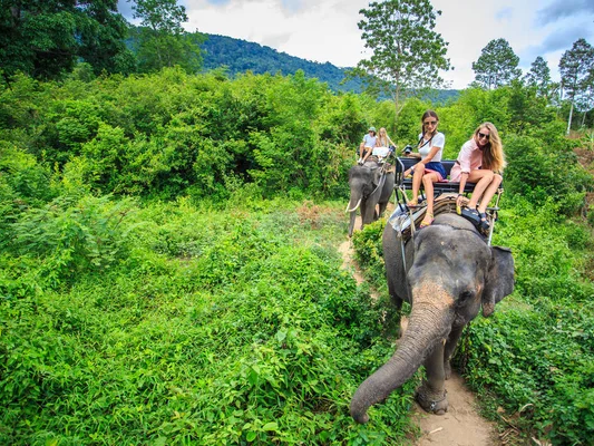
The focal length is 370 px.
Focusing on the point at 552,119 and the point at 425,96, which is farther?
the point at 425,96

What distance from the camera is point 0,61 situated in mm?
17918

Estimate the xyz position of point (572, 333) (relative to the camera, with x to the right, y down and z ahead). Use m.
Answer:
(3.52, 1.42, 4.71)

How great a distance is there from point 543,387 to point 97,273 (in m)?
6.26

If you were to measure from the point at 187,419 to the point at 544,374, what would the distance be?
3801 millimetres

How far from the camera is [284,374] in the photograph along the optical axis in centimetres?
327

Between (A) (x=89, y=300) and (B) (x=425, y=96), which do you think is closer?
(A) (x=89, y=300)

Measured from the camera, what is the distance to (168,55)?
35580mm

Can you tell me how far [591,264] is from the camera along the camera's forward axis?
25.7 feet

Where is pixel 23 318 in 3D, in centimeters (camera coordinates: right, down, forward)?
(-296, 104, 408)

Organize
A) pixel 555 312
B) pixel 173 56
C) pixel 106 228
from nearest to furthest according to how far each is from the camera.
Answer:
pixel 555 312 → pixel 106 228 → pixel 173 56

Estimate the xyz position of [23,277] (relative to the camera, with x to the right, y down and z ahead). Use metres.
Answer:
(-3.50, 0.69, 4.81)

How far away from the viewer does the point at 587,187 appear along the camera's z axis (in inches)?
454

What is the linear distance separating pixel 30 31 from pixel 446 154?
21.4 m

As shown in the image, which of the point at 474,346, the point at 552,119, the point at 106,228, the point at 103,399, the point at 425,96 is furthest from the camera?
the point at 425,96

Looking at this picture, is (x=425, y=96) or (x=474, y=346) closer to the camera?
(x=474, y=346)

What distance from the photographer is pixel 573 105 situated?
48.9 m

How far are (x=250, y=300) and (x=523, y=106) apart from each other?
18012 mm

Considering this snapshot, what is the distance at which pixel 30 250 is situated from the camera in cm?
587

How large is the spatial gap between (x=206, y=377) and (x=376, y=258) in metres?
4.35

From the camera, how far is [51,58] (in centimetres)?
2082

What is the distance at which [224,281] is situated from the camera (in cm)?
586

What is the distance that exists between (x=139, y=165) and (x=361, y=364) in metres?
9.45
